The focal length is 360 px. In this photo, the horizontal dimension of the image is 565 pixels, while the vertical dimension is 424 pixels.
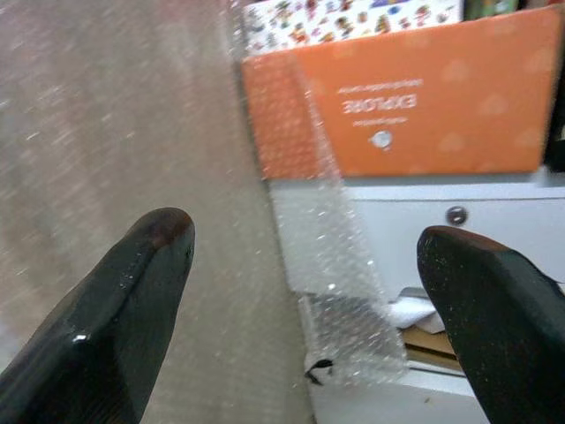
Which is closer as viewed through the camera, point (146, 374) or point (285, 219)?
point (146, 374)

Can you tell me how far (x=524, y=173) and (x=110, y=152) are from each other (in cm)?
35.6

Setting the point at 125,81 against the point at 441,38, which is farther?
the point at 441,38

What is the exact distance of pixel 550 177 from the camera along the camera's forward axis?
0.333m

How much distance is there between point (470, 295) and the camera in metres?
0.077

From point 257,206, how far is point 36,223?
0.768 ft

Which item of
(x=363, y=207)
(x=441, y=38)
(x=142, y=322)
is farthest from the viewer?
(x=363, y=207)

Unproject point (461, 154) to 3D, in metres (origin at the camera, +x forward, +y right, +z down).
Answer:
(0.339, 0.169, -0.056)

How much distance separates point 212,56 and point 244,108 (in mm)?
61

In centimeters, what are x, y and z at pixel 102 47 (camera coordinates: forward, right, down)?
(21.8, -11.1, -10.1)

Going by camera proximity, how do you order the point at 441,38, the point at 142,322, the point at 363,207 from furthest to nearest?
the point at 363,207
the point at 441,38
the point at 142,322

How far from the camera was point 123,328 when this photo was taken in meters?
0.061

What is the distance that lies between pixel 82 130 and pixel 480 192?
34.9 cm

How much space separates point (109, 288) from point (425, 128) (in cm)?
33.3

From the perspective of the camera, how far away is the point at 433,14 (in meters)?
0.317

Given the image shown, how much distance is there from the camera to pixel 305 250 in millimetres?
431

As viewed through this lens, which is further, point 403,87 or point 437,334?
point 437,334

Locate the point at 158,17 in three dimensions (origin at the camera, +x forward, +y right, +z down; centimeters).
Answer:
(26.7, -9.4, -14.7)

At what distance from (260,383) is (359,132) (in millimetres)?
288

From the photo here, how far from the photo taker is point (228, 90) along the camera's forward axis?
35.2 cm

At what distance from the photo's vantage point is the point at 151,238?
7.5 cm

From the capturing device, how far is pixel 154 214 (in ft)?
0.293

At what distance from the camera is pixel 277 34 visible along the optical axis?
371mm
